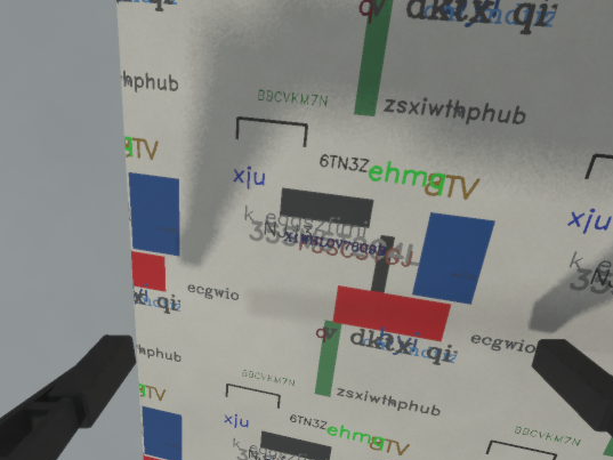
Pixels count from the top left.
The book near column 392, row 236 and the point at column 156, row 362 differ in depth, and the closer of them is the book near column 392, row 236.
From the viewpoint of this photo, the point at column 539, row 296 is 3.7 in away.
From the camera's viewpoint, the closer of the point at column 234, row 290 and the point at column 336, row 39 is the point at column 336, row 39.
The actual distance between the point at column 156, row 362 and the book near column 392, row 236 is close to 3.7 in.
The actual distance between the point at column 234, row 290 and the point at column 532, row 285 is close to 3.3 in.
